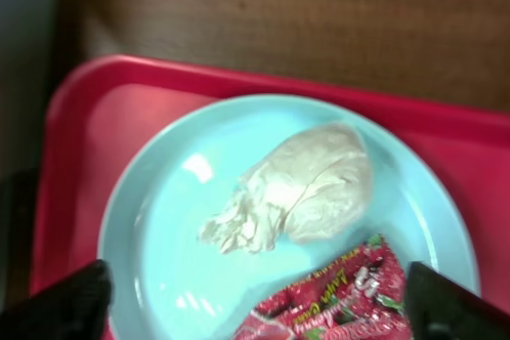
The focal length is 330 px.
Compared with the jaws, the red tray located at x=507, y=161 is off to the right.
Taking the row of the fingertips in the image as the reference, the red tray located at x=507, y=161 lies above it.
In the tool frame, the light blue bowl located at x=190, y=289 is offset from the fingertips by 0.04 m left, 0.07 m down and 0.06 m forward.
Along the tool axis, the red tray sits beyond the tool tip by 0.07 m.
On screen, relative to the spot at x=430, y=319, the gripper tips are higher.
